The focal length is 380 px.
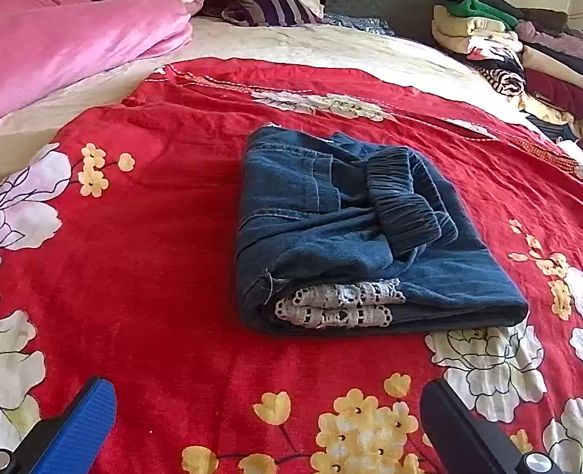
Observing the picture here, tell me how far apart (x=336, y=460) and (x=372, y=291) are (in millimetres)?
90

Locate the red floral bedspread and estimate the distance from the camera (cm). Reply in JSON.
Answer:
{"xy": [161, 302], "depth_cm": 20.6}

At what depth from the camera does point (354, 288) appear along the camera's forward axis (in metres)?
0.201

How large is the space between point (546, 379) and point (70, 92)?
728mm

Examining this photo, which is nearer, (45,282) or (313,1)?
(45,282)

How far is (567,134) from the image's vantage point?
144.2 centimetres

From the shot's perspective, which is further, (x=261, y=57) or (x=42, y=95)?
(x=261, y=57)

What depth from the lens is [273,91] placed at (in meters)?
0.543

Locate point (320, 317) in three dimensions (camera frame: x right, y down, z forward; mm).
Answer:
(15, 42, 196)

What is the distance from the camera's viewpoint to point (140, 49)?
698mm

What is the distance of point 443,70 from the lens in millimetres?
1123

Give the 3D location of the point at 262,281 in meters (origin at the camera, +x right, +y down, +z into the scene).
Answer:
(-0.014, 0.021, 0.183)

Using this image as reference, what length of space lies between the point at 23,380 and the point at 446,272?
0.265 m

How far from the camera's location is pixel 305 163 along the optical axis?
278mm

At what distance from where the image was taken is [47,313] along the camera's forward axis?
0.592ft

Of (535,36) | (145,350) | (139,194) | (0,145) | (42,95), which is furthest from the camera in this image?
(535,36)

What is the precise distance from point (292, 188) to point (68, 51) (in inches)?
22.42

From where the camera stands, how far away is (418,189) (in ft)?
0.986
